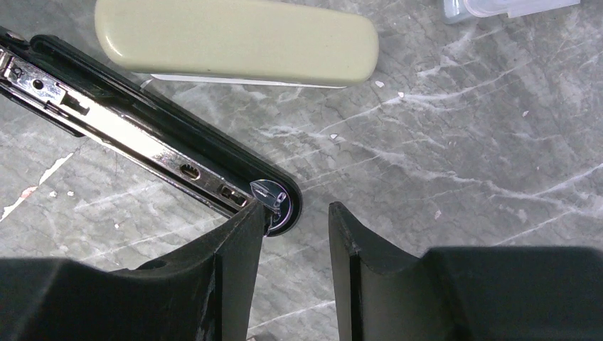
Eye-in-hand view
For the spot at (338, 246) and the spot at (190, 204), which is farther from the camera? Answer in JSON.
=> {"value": "spot at (190, 204)"}
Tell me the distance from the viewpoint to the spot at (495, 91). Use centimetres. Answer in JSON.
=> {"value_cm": 17.1}
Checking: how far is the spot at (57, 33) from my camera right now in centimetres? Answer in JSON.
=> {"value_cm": 14.9}
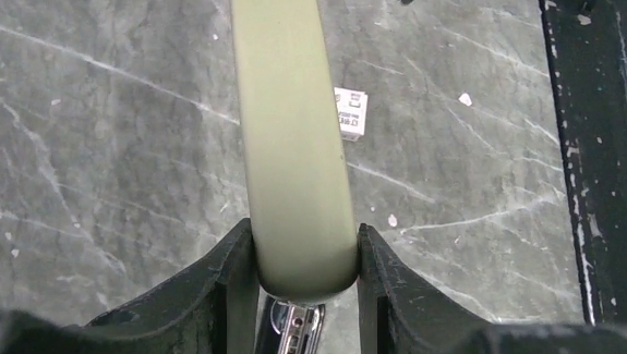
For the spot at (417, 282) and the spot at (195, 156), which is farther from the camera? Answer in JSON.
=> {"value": "spot at (195, 156)"}
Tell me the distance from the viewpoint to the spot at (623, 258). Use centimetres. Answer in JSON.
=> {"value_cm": 32.9}
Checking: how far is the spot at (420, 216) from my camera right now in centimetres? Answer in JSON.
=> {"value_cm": 31.6}
